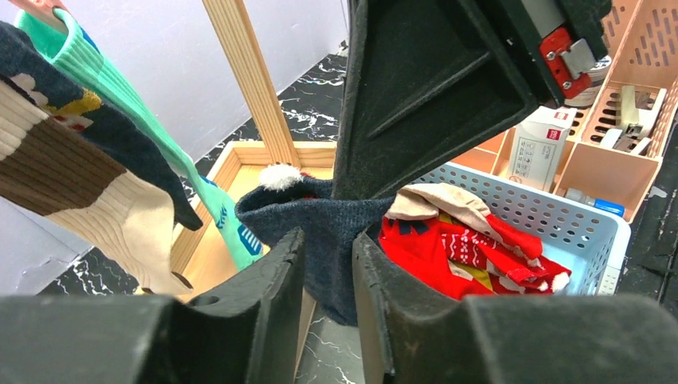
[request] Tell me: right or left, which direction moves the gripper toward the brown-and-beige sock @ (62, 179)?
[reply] left
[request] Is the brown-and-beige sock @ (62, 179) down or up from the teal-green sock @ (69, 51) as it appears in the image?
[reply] down
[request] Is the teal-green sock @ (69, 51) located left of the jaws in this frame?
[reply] yes
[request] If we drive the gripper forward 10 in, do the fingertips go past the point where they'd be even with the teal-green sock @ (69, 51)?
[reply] yes
